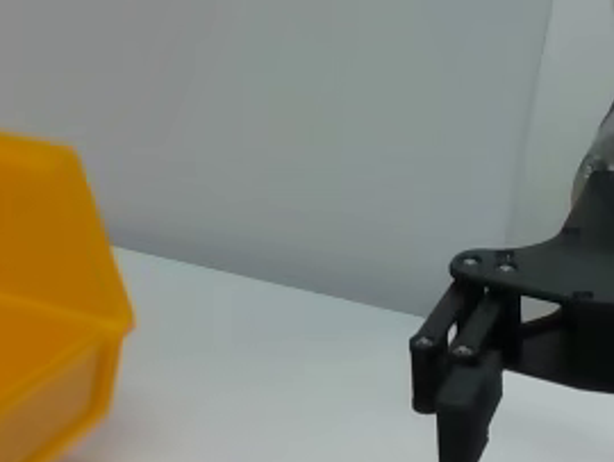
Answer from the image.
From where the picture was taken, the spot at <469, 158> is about 84.8 cm away.
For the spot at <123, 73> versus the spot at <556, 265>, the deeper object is the spot at <123, 73>.
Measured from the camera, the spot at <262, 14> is 85.1 cm away.
